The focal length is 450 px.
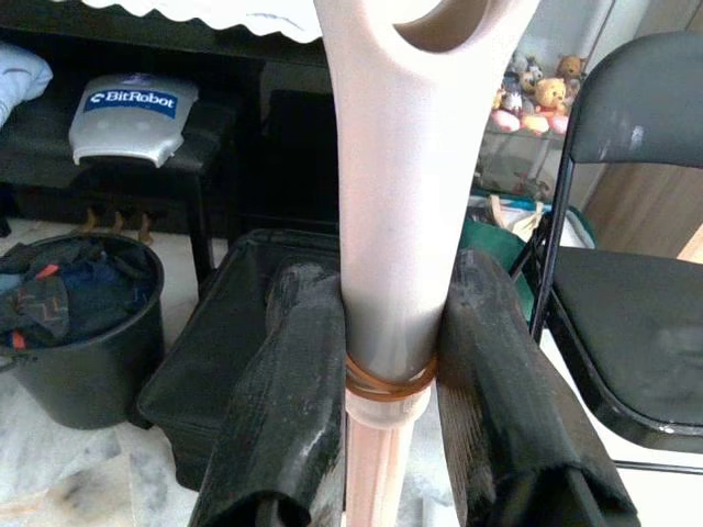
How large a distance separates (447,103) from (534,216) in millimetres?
1186

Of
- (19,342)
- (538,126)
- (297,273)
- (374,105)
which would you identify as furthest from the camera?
(538,126)

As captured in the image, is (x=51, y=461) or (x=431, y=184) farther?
(x=51, y=461)

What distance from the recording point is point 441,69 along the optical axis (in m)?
0.06

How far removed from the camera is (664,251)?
3.598 feet

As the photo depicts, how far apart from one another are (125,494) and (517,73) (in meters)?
1.33

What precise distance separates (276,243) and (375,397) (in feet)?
2.90

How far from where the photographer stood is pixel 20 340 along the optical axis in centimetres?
68.5

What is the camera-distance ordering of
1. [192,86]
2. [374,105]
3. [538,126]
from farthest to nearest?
[538,126] → [192,86] → [374,105]

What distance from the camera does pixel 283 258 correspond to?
3.041 feet

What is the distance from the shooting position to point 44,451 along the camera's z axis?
32.04 inches

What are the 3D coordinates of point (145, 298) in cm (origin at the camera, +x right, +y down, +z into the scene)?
(-36.6, 6.7, 78.4)

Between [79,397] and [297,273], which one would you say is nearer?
[297,273]

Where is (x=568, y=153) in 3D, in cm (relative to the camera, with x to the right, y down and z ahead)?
(31.3, -15.6, 65.6)

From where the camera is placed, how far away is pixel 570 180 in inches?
26.15

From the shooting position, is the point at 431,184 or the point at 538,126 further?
the point at 538,126

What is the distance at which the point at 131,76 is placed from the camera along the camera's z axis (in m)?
0.79

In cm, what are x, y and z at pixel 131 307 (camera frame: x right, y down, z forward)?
(-38.0, 8.2, 76.1)

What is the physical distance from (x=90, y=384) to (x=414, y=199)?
2.801ft

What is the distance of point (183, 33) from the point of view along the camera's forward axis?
26.20 inches

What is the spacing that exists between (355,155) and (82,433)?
1.00m

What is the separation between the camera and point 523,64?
125.5 centimetres

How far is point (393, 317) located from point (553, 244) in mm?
660
